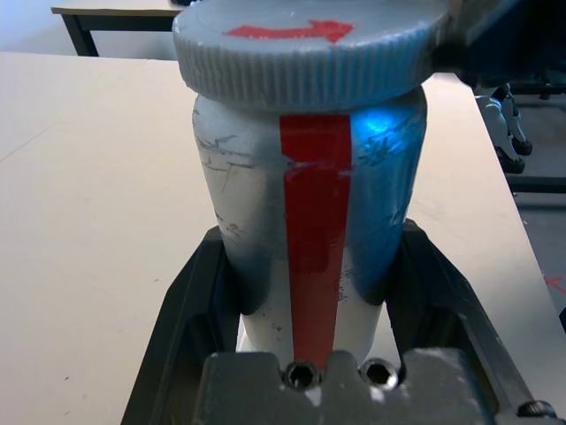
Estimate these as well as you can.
The range from the camera to the bottle seen at (309, 222) is 7.0 centimetres.
Pixel (215, 249) lies at a distance from the bottle seen at (309, 222) of about 3.5 centimetres.
Looking at pixel (346, 152) and pixel (400, 243), the camera sits closer to pixel (346, 152).
From the camera's viewpoint, the farther of pixel (267, 202) and pixel (215, 249) is pixel (215, 249).
